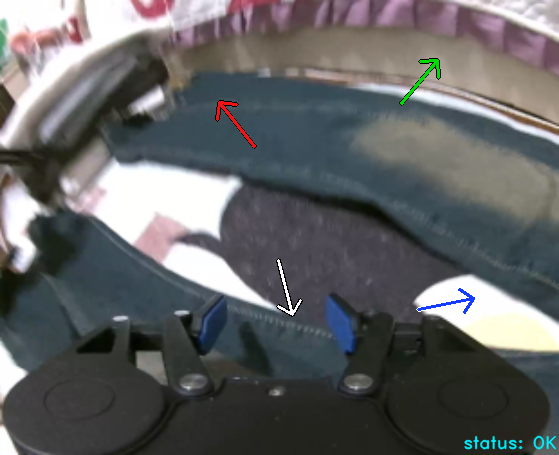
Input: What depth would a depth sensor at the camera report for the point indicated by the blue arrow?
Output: Depth: 151 mm.
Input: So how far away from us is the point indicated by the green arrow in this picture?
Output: Its depth is about 280 mm.
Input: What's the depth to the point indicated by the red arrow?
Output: 387 mm from the camera.
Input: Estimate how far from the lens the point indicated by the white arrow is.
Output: It's roughly 183 mm from the lens.
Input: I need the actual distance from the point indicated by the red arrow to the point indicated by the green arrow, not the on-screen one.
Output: Just about 320 mm.
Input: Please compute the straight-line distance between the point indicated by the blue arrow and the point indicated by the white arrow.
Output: Looks like 127 mm.
